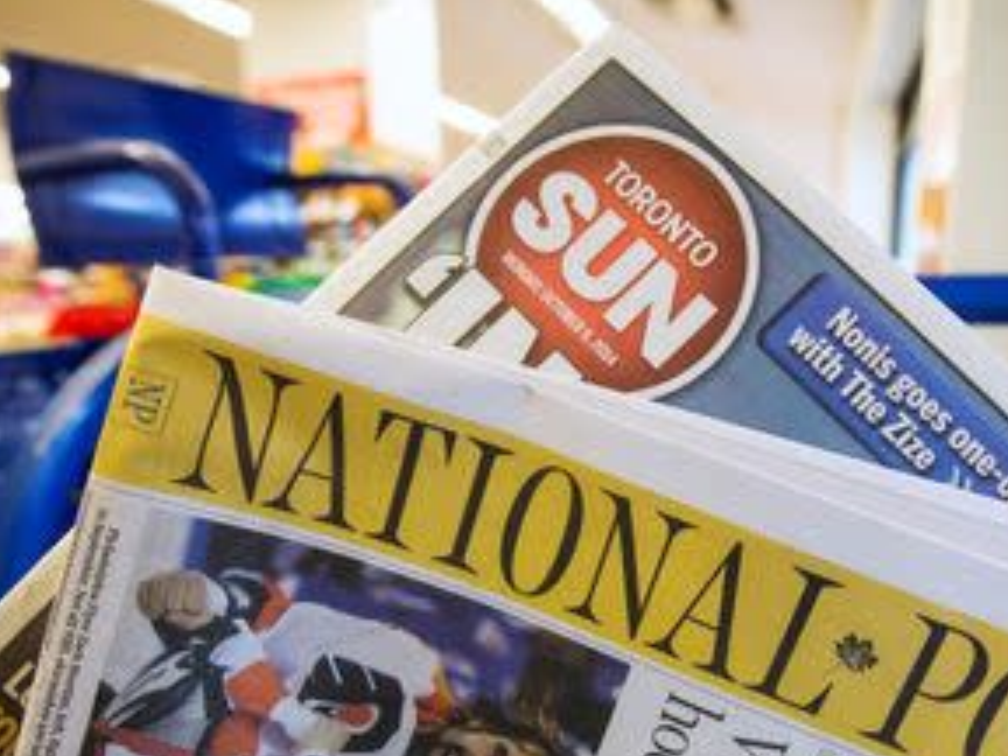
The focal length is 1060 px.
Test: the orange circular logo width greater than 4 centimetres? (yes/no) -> yes
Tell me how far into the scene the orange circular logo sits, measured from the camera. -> approximately 27.9 centimetres
